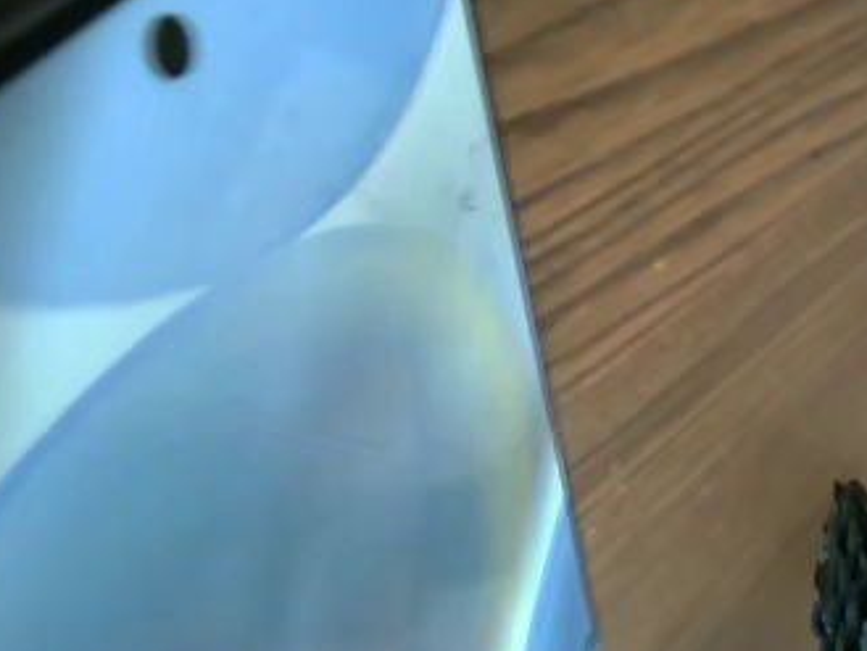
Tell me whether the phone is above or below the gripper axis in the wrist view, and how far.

0.027m up

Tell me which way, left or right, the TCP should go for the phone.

Left

